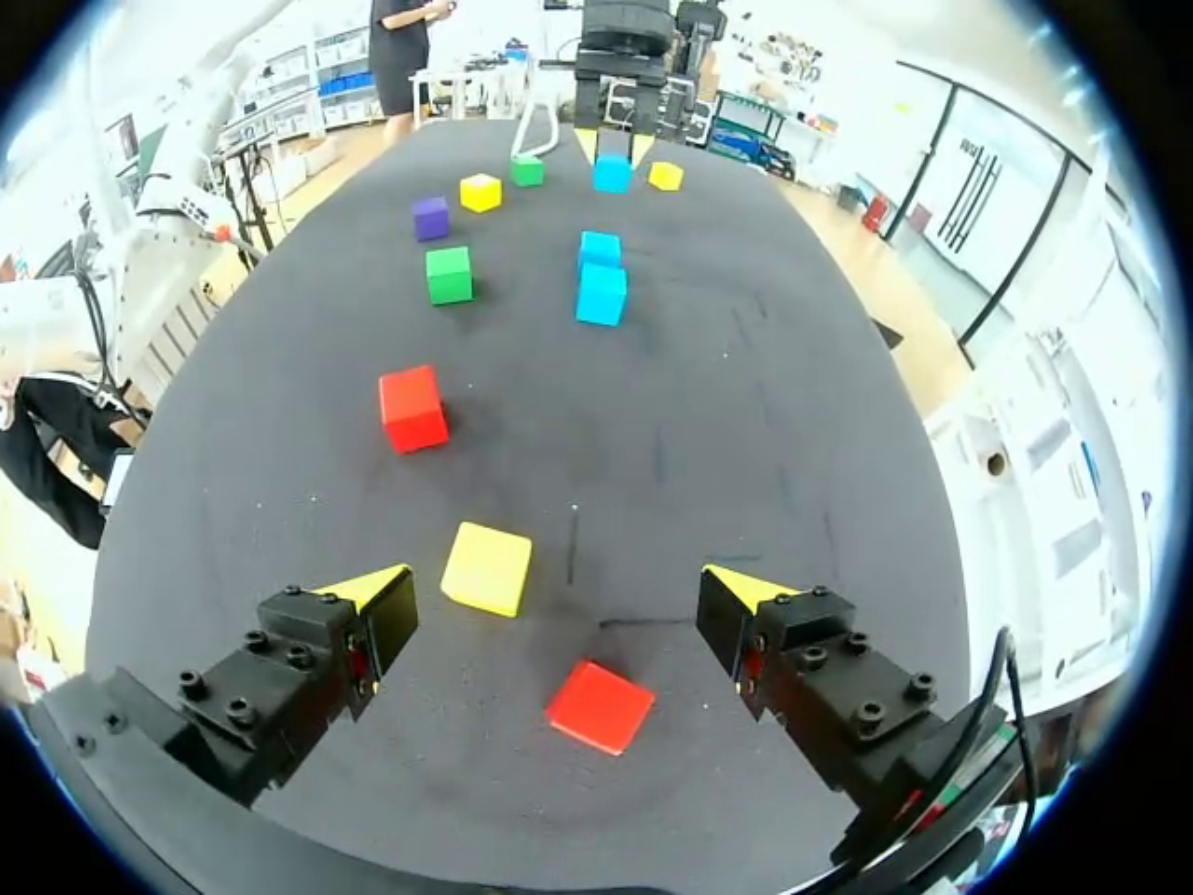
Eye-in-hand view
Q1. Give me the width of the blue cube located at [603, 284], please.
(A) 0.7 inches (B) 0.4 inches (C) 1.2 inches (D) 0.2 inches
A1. C

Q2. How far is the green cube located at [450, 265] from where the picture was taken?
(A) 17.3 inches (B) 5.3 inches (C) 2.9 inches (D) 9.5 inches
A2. D

